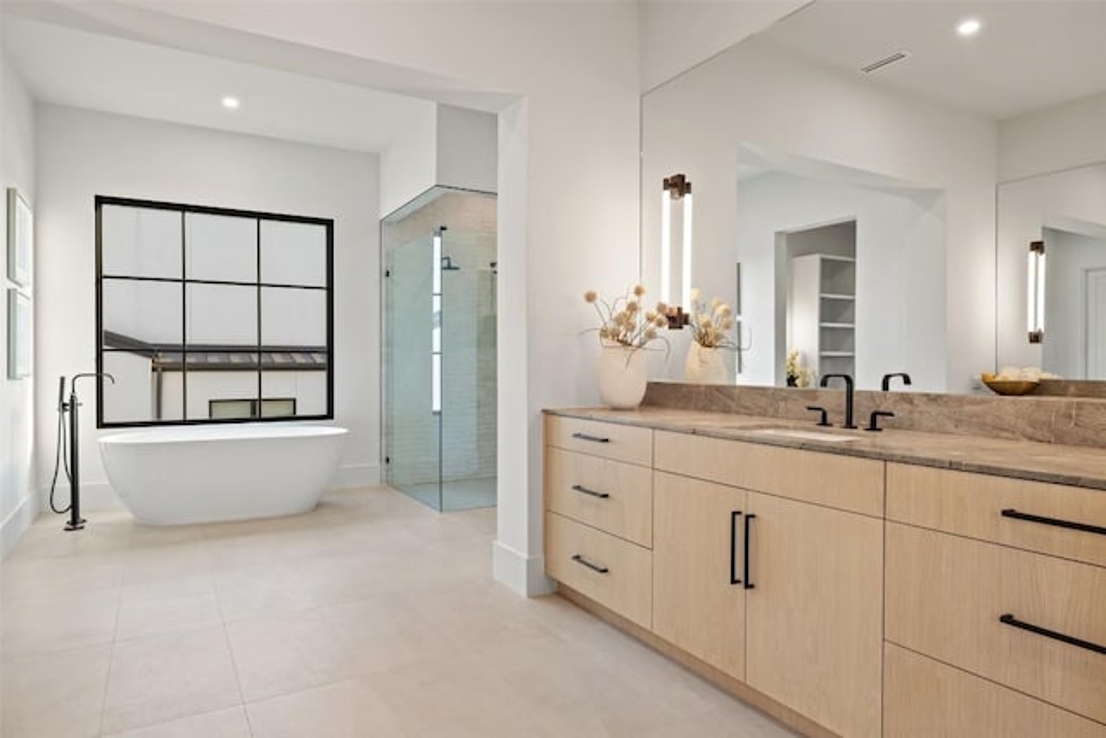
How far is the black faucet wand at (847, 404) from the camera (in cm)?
234.6
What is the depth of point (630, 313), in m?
3.23
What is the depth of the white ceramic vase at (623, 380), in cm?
316.2
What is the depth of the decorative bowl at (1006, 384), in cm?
207.6
